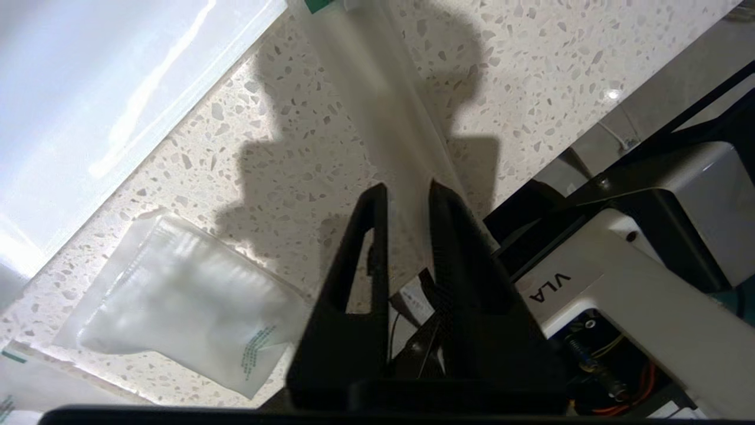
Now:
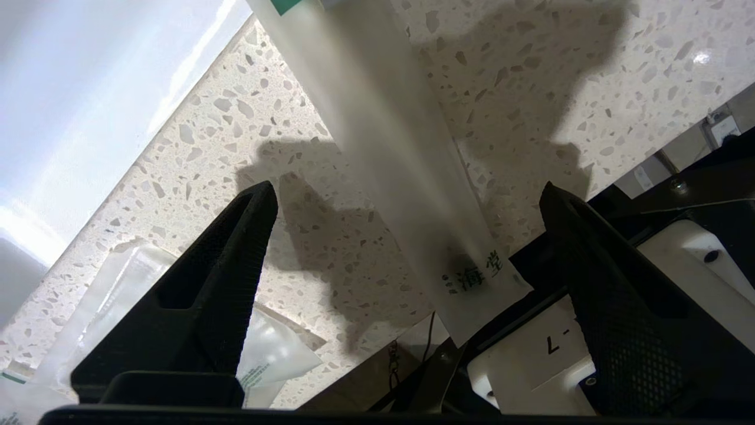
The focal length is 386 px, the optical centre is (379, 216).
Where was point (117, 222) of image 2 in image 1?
[143, 192]
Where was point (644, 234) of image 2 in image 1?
[580, 220]
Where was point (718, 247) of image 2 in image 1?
[636, 228]
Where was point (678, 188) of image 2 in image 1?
[602, 183]
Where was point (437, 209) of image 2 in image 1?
[426, 174]
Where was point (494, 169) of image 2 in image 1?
[467, 145]
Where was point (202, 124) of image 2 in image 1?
[232, 103]
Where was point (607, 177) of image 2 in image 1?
[551, 153]
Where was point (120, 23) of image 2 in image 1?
[116, 31]
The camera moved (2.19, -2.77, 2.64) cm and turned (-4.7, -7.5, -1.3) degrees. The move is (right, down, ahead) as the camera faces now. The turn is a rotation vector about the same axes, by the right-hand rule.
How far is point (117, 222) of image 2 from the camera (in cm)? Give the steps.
Match in image 1: (143, 192)
Lens distortion: small
Corrected for the turn = (143, 192) rotated by (4.7, 7.5, 1.3) degrees = (207, 158)
Parallax in x = 207 - 117 = 90 px
Pixels from centre = 207 - 379 = -172 px
Depth = (focal length * move right - pixels from centre * move ahead) / parallax = (386 * 2.19 - (-172) * 2.64) / 90 = (845.34 - (-454.08)) / 90 = 1299.42 / 90 = 14.4 cm
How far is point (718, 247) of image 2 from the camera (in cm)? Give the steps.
Match in image 1: (636, 228)
Lens distortion: small
Corrected for the turn = (636, 228) rotated by (4.7, 7.5, 1.3) degrees = (716, 203)
Parallax in y = 203 - 247 = -44 px
Pixels from centre = 203 - 216 = -13 px
Depth = (focal length * move down - pixels from centre * move ahead) / parallax = (386 * (-2.77) - (-13) * 2.64) / (-44) = (-1069.22 - (-34.32)) / (-44) = -1034.9 / (-44) = 23.5 cm
